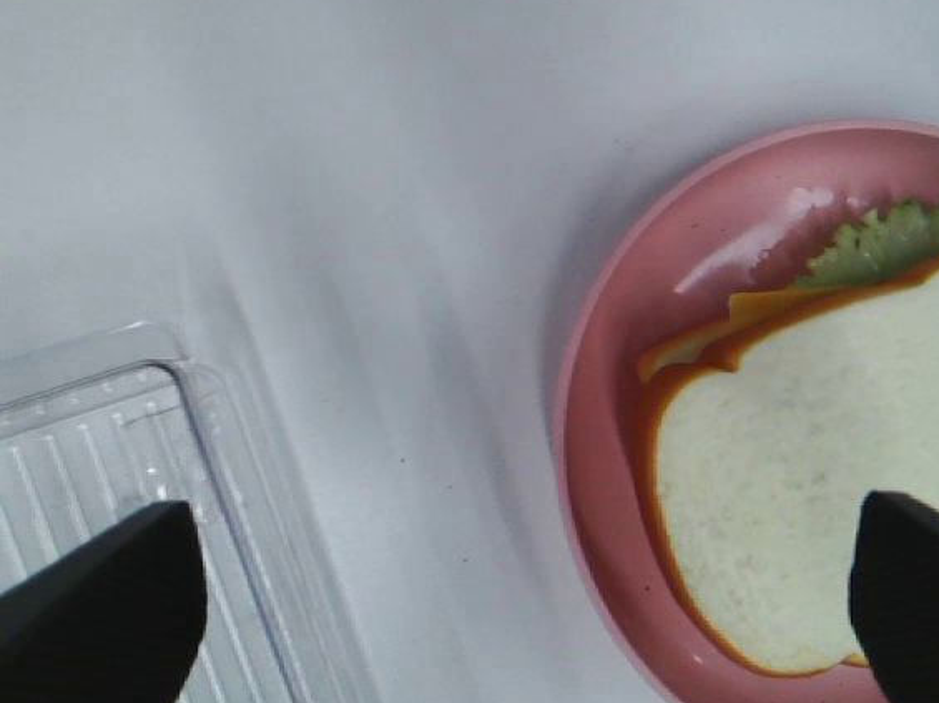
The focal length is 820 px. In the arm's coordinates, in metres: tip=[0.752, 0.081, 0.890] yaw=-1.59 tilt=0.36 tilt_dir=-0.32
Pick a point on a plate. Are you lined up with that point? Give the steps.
Plate: pixel (740, 225)
Where the gripper would land: (466, 419)
Gap right in the image: about 0.092 m
Gap up in the image: about 0.069 m
Image right, in the arm's axes = (cos(yaw), sin(yaw)) = (cos(-1.59), sin(-1.59)) = (-0.019, -1.000)
Image up, in the arm's axes = (-sin(yaw), cos(yaw)) = (1.000, -0.019)
Move = gap right * image right + gap up * image up = 0.092 * (-0.019, -1.000) + 0.069 * (1.000, -0.019) = (0.067, -0.093) m
Target = tip + move = (0.752, 0.081) + (0.067, -0.093) = (0.819, -0.012) m
Distance to move = sqrt(0.067^2 + (-0.093)^2) = 0.115 m
Lined up (within 0.02 m)? 0.115 >= 0.02, so no
